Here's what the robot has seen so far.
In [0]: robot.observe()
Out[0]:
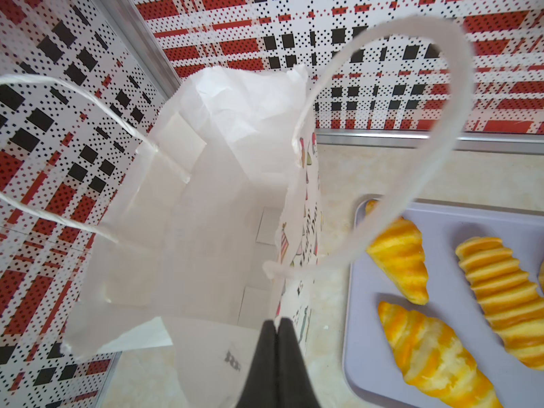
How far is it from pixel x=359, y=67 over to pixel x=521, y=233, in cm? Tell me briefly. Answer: Around 34.3 centimetres, point to point.
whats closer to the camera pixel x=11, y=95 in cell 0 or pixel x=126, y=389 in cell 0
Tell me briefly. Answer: Pixel x=11, y=95 in cell 0 is closer.
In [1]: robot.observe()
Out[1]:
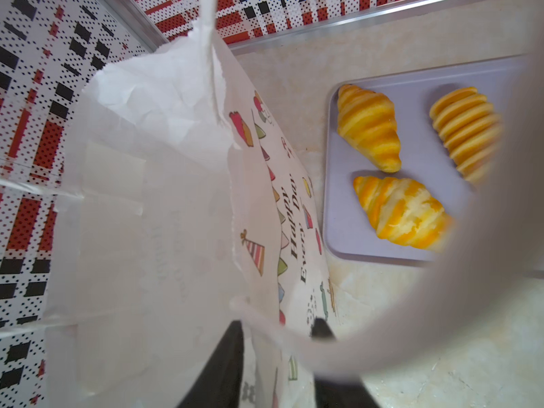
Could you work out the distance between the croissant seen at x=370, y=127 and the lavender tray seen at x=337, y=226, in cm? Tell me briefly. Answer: About 13.9 centimetres, straight-line.
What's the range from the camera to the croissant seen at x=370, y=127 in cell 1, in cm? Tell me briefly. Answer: About 31.6 centimetres from the camera.
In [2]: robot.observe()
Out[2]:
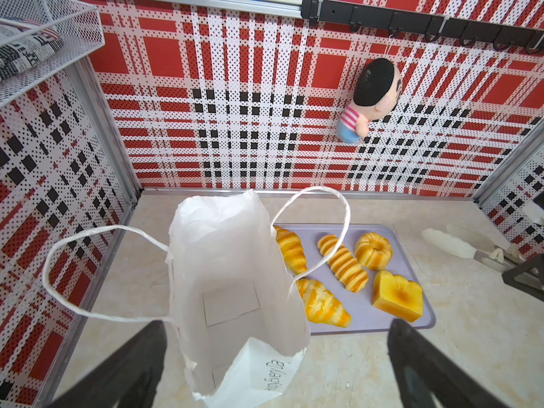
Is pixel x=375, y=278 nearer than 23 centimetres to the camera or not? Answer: no
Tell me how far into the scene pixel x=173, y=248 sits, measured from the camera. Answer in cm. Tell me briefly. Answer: I'd say 27.4 centimetres.
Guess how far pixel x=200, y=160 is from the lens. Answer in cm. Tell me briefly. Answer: 68.4 centimetres from the camera.
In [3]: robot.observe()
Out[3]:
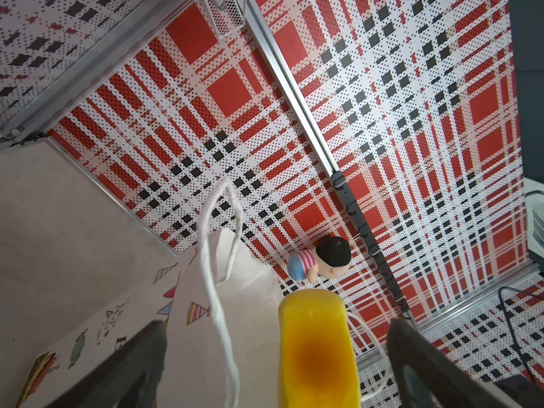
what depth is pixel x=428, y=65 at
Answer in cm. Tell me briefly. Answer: I'd estimate 50.8 centimetres.
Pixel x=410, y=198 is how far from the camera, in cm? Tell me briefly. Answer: Roughly 65.2 centimetres from the viewpoint.
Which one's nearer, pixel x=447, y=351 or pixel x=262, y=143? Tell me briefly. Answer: It looks like pixel x=262, y=143 is nearer.
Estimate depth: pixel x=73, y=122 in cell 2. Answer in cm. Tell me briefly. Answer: Maybe 48.1 centimetres.
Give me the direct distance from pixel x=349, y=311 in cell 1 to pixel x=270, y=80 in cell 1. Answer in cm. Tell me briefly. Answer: Around 40.4 centimetres, point to point.
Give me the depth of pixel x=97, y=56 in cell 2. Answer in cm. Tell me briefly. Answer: 47.0 centimetres from the camera.
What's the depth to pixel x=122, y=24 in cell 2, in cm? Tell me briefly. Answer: Pixel x=122, y=24 in cell 2 sits about 43.8 centimetres away.
